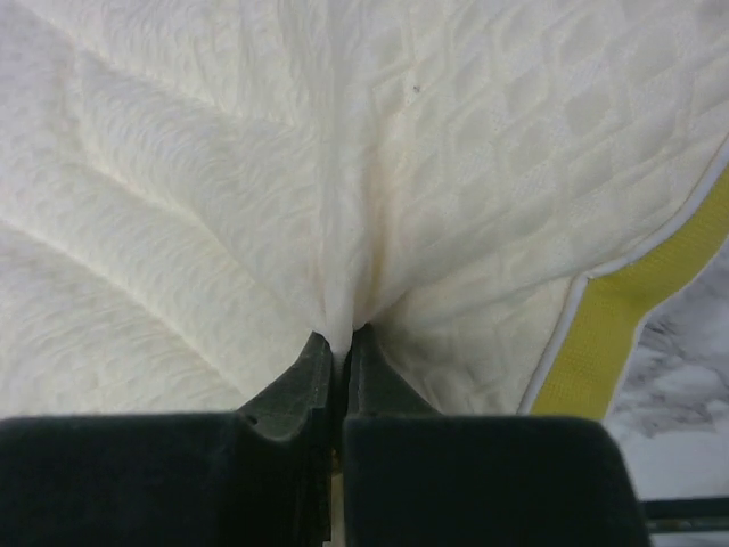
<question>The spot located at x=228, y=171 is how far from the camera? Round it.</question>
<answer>~23 cm</answer>
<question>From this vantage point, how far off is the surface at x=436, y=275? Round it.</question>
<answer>~17 cm</answer>
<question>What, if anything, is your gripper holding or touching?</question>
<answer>White textured fabric</answer>
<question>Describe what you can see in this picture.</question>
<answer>Dark gripper fingers are pinching a creamy white, quilted-looking piece of fabric with a yellow border, lying over a grey and white marbled surface.</answer>
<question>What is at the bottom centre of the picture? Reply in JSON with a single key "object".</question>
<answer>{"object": "dark gripper fingers"}</answer>
